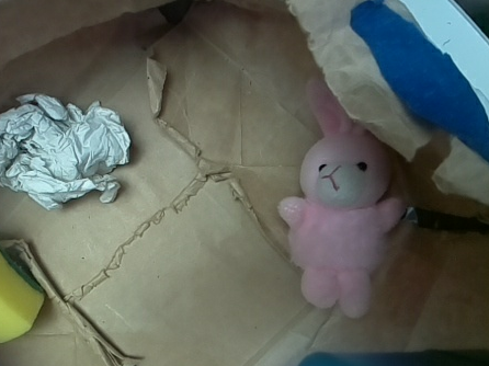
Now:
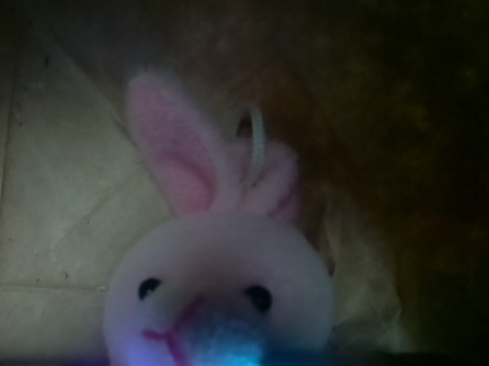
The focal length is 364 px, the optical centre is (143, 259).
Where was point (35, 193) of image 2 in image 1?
[253, 133]
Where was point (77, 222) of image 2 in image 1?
[268, 142]
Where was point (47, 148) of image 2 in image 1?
[255, 116]
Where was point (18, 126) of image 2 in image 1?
[244, 109]
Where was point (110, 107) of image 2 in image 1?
[276, 97]
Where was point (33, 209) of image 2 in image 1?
[253, 139]
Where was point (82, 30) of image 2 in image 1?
[264, 69]
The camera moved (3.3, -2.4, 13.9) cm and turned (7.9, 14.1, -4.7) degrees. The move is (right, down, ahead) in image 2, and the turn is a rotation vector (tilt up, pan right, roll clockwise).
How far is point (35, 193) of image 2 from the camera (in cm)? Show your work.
Same point in image 1: (253, 133)
Lens distortion: small
Without the rotation = (253, 133) rotated by (-7.9, -14.1, 4.7) degrees = (165, 196)
Parallax in x = 165 - 35 = 130 px
Pixels from centre = 165 - 143 = 22 px
Depth = (focal length * move right - pixels from centre * move ahead) / parallax = (364 * 3.3 - 22 * 13.9) / 130 = (1201.2 - 305.8) / 130 = 895.4 / 130 = 6.9 cm
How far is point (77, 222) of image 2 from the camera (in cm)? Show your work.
Same point in image 1: (268, 142)
Lens distortion: small
Without the rotation = (268, 142) rotated by (-7.9, -14.1, 4.7) degrees = (178, 206)
Parallax in x = 178 - 77 = 101 px
Pixels from centre = 178 - 143 = 35 px
Depth = (focal length * move right - pixels from centre * move ahead) / parallax = (364 * 3.3 - 35 * 13.9) / 101 = (1201.2 - 486.5) / 101 = 714.7 / 101 = 7.1 cm
